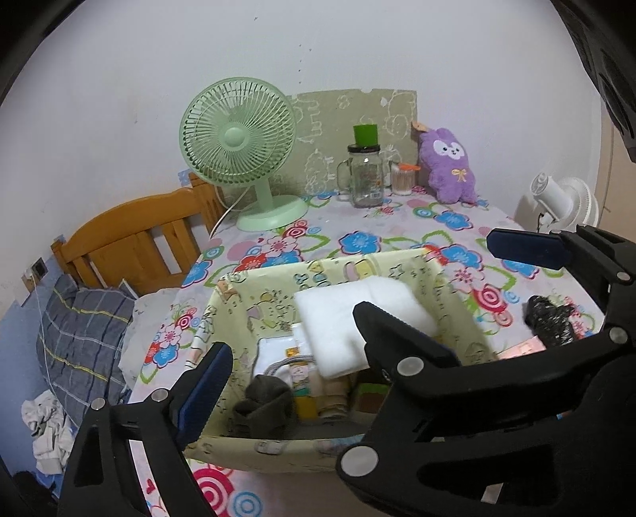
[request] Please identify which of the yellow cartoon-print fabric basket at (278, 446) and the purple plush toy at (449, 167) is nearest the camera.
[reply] yellow cartoon-print fabric basket
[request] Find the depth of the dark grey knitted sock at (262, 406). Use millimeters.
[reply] 147
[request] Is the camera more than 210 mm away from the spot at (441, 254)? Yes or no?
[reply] yes
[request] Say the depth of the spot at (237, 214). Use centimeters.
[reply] 61
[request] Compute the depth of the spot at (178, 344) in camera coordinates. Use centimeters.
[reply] 28
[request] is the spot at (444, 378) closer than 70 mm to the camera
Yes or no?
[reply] yes
